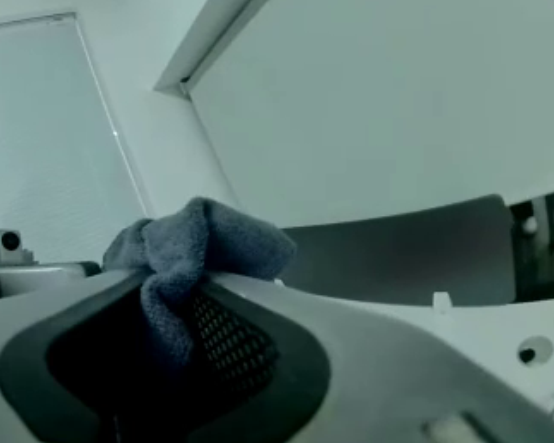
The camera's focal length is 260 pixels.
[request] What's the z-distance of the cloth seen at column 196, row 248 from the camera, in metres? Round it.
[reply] around 0.10 m
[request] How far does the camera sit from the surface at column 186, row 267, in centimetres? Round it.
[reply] around 10 cm
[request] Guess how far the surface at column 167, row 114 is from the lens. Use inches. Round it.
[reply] around 42 in
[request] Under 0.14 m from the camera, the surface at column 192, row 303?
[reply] yes
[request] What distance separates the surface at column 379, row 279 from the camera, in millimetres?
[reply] around 636 mm
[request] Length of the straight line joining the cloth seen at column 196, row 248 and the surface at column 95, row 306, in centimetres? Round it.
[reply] around 4 cm
